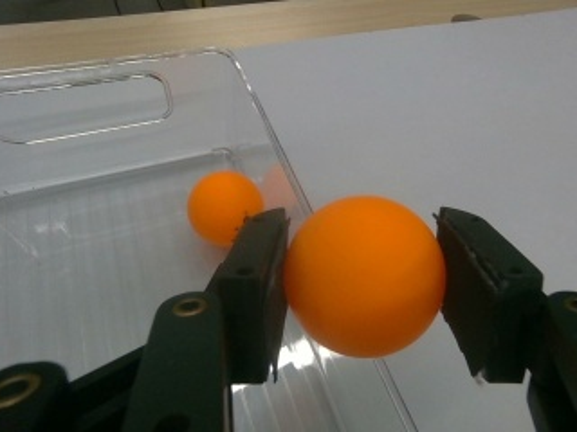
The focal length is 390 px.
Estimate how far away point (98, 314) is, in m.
0.20
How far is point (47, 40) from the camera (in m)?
0.34
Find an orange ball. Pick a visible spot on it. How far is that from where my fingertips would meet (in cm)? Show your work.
Where the fingertips would meet: pixel (358, 241), depth ≈ 11.4 cm
Orange ball: pixel (224, 202), depth ≈ 19.6 cm
Ahead = object depth - fingertip depth = 19.6 - 11.4 = 8.2 cm
Right of the fingertips ≈ -6.0 cm
Down from the fingertips ≈ -1.4 cm
Distance = sqrt(ahead^2 + right^2 + down^2) = sqrt(8.2^2 + (-6.0)^2 + (-1.4)^2) = 10.3 cm
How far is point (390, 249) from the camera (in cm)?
8.1
